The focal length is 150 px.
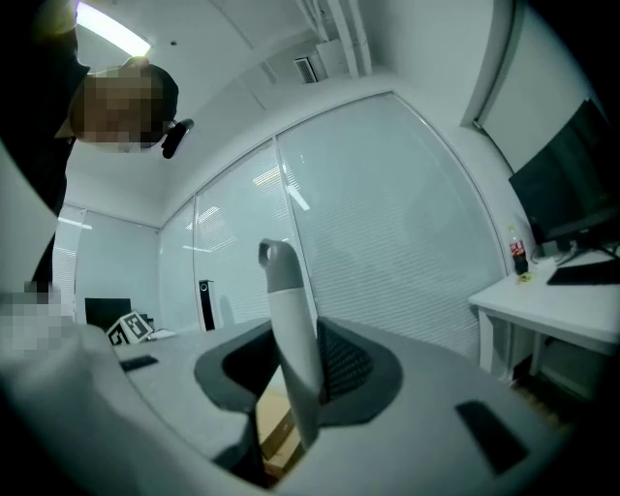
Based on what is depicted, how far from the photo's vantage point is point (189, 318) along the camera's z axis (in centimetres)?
123.2

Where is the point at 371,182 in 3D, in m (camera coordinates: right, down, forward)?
(0.396, -0.381, 0.775)

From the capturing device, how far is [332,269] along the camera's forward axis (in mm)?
791

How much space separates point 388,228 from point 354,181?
13.69 inches

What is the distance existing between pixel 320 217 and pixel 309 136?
0.715 meters

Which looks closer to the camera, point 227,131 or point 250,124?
point 250,124

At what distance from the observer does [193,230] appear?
138.0 cm

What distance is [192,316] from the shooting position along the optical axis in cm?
121.4

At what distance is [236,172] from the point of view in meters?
1.239

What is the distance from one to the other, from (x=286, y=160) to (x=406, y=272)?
1.109 m

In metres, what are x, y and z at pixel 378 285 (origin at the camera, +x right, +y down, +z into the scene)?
(0.381, 0.196, 0.693)

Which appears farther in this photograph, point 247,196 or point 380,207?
point 247,196

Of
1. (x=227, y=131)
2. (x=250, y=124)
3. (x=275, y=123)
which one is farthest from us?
(x=227, y=131)

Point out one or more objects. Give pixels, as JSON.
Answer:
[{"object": "handle", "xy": [291, 339]}]

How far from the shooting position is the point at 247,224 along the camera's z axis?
1.073 meters

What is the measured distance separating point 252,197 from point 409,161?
1.134 m

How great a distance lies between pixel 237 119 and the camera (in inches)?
55.63

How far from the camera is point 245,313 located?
3.183ft
